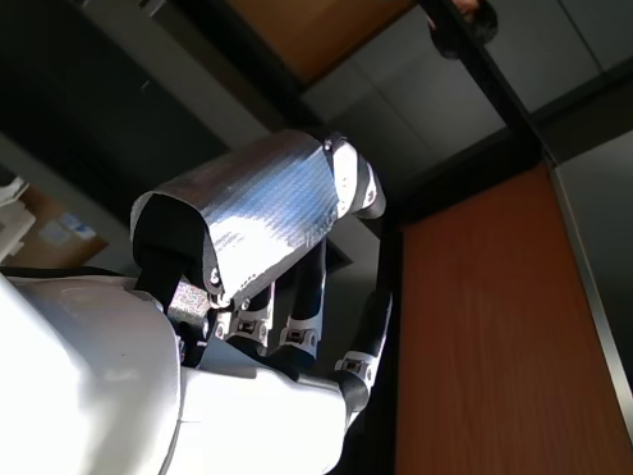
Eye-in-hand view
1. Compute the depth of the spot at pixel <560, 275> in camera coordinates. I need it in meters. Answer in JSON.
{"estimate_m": 0.628}
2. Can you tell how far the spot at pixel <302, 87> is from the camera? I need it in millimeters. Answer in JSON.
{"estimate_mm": 2539}
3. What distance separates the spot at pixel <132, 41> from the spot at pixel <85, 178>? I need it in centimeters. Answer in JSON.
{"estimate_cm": 101.8}
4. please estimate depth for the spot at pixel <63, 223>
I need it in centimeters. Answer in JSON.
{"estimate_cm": 381.6}
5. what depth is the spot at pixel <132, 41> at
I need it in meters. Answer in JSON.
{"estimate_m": 2.111}
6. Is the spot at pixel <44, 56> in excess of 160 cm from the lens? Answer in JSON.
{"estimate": true}
